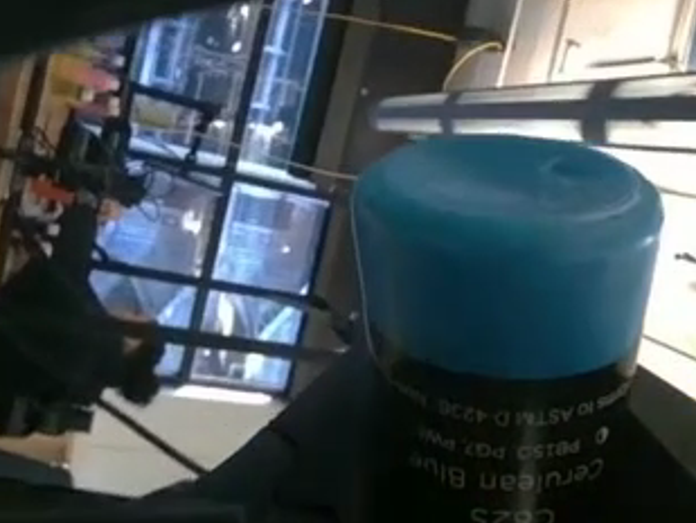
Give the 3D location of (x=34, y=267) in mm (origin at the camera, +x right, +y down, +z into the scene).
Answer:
(-743, 11, 1842)

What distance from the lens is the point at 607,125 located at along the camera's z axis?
6.669 feet

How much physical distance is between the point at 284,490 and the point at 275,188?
12.352ft

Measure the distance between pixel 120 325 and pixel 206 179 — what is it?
1.819 meters

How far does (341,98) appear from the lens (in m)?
4.065

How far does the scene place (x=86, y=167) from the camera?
1.839 m

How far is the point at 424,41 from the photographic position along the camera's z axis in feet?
13.986

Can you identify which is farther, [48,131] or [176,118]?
[176,118]

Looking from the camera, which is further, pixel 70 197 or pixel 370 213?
pixel 70 197

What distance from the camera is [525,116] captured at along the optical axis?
247.9 cm

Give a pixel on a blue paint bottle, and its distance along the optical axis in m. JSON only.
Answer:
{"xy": [507, 339], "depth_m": 0.072}

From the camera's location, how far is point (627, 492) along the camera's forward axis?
0.077 m

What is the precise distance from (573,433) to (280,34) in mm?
4054

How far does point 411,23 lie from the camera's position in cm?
425.1

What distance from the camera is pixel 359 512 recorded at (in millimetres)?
64

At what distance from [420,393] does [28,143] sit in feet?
5.885

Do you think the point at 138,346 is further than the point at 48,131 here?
Yes

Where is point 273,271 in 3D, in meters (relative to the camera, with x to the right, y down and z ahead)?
(-0.360, 0.048, 3.739)
